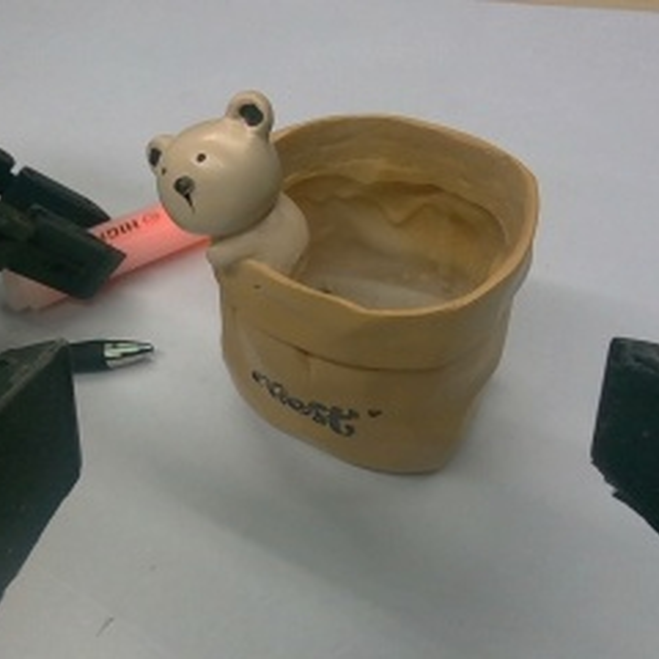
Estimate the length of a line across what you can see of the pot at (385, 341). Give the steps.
True size ≈ 9.1 cm
Opposite edges: (305, 438), (440, 128)
Size in the image = √((440 - 305)² + (438 - 128)²) = 338 px
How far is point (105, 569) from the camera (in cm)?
17.1
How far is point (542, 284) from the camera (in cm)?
21.1
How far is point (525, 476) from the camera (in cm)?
16.9
